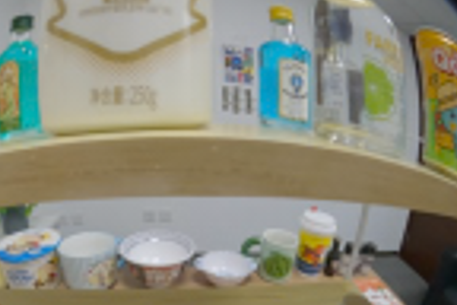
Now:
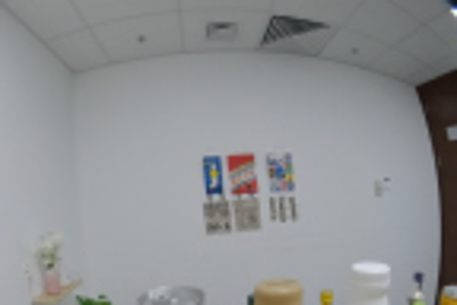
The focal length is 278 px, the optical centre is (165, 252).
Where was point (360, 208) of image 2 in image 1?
hidden
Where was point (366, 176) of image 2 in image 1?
hidden
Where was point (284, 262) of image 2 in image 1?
hidden
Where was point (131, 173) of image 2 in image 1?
hidden
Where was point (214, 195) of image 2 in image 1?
hidden
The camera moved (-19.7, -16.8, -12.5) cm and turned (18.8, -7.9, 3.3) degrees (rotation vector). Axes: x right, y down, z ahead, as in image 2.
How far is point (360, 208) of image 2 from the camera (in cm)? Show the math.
Same point in image 1: hidden, so can't triangulate
Depth by eye ≈ 182.7 cm
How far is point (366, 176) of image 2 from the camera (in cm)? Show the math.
Same point in image 1: hidden, so can't triangulate
Depth by eye ≈ 178.1 cm
